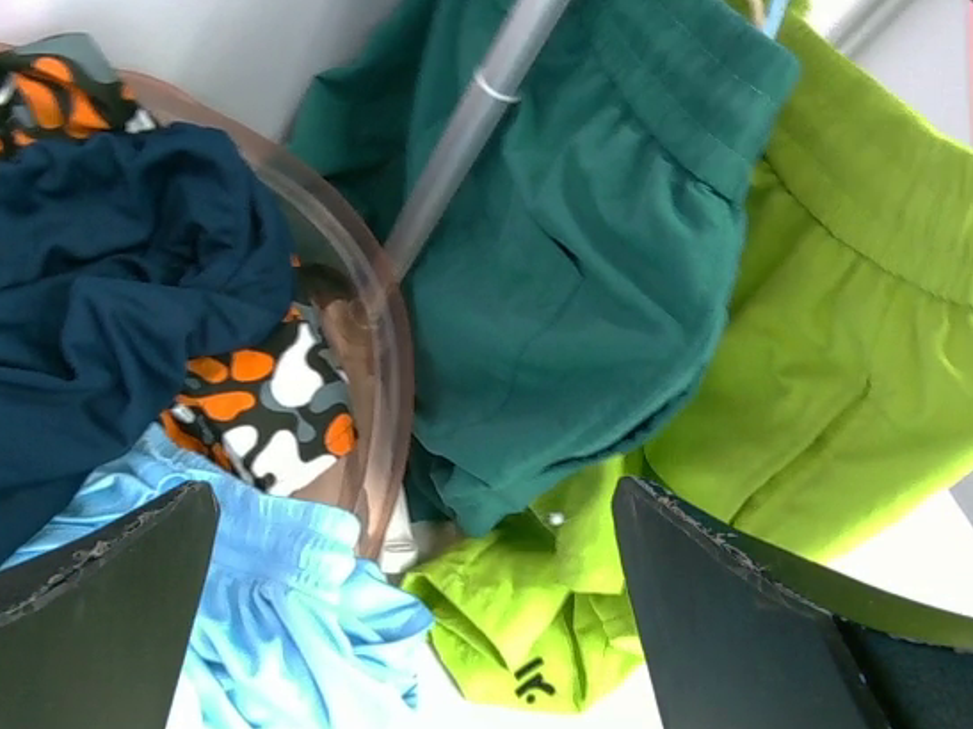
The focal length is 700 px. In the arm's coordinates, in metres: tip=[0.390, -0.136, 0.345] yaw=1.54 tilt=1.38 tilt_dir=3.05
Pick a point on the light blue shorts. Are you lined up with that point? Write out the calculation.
Light blue shorts: at (292, 605)
Going straight down, the gripper lands at: (289, 627)
Error right in the picture ~ 0.001 m
Error up in the picture ~ 0.010 m
Picture right, in the arm's axes = (cos(yaw), sin(yaw)) = (cos(1.54), sin(1.54)) = (0.031, 1.000)
Picture up, in the arm's axes = (-sin(yaw), cos(yaw)) = (-1.000, 0.031)
Move = error right * picture right + error up * picture up = 0.001 * (0.031, 1.000) + 0.010 * (-1.000, 0.031) = (-0.010, 0.001) m
Goal = tip + move = (0.390, -0.136) + (-0.010, 0.001) = (0.380, -0.135) m
Distance to move = sqrt((-0.010)**2 + 0.001**2) = 0.010 m
Lined up (within 0.02 m)? 0.010 < 0.02, so yes
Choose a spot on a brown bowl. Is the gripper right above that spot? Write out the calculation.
Brown bowl: at (381, 356)
Going straight down, the gripper lands at: (289, 627)
Error right in the picture ~ 0.050 m
Error up in the picture ~ 0.174 m
Picture right, in the arm's axes = (cos(yaw), sin(yaw)) = (cos(1.54), sin(1.54)) = (0.031, 1.000)
Picture up, in the arm's axes = (-sin(yaw), cos(yaw)) = (-1.000, 0.031)
Move = error right * picture right + error up * picture up = 0.050 * (0.031, 1.000) + 0.174 * (-1.000, 0.031) = (-0.172, 0.055) m
Goal = tip + move = (0.390, -0.136) + (-0.172, 0.055) = (0.218, -0.081) m
Distance to move = sqrt((-0.172)**2 + 0.055**2) = 0.181 m
Lined up (within 0.02 m)? 0.181 >= 0.02, so no
